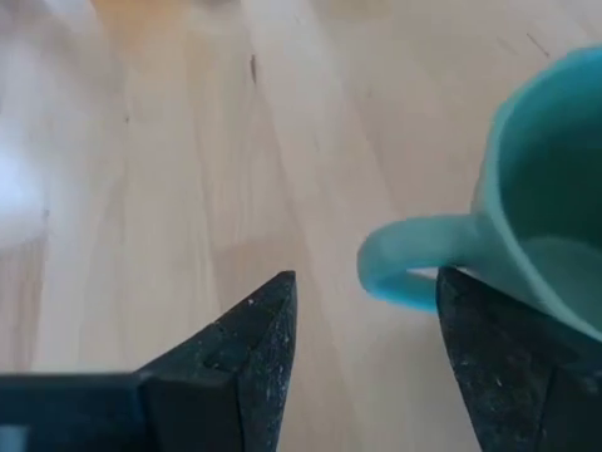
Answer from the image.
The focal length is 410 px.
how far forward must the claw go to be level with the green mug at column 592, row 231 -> ~5.0 centimetres
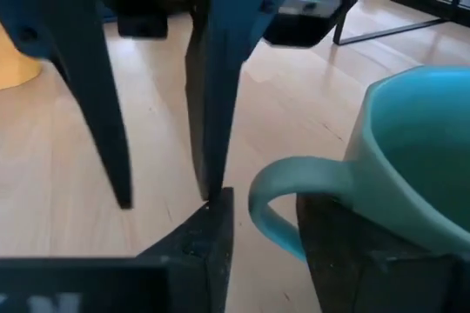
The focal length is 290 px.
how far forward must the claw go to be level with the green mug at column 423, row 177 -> ~2.3 centimetres
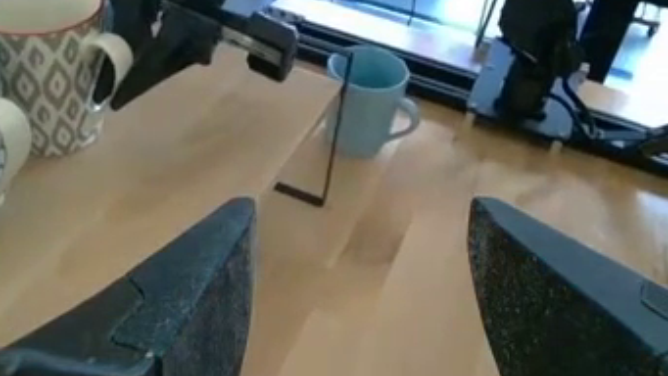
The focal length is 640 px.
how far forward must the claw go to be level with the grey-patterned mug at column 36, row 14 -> ~31.0 centimetres
